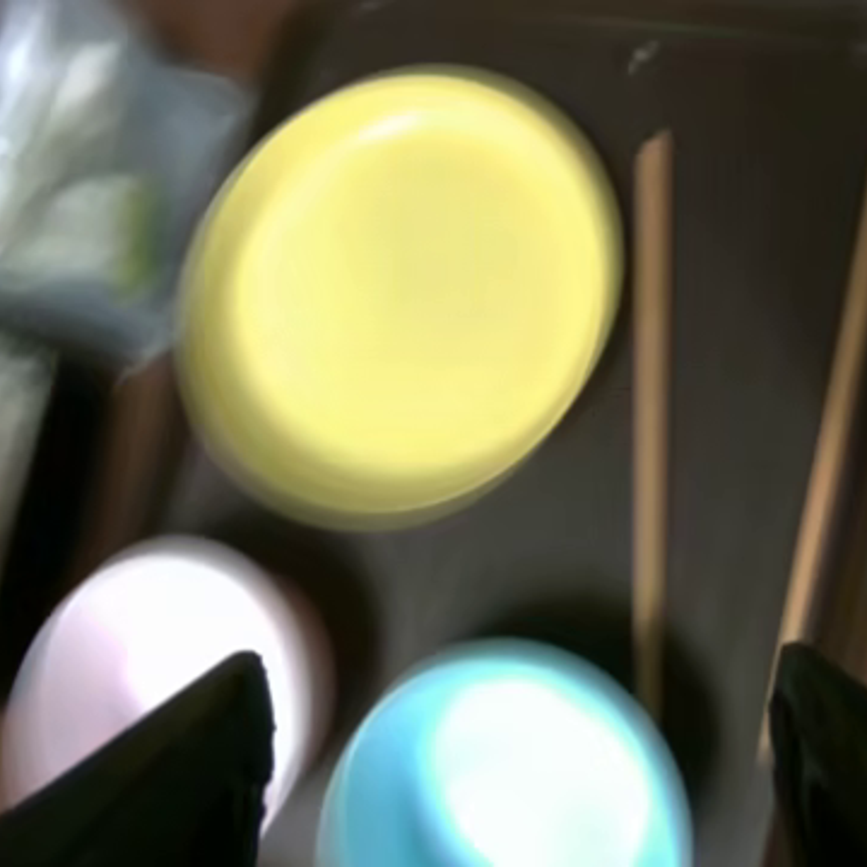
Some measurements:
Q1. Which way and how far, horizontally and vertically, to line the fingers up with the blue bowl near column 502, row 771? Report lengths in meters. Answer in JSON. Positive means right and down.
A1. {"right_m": -0.002, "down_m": 0.168}

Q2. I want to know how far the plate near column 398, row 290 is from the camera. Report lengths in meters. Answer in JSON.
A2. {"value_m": 0.336}

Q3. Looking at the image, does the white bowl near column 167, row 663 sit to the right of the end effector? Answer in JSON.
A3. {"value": false}

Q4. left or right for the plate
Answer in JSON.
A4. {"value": "left"}

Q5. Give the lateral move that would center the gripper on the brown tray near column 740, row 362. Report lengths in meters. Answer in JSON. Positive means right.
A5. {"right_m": 0.088}

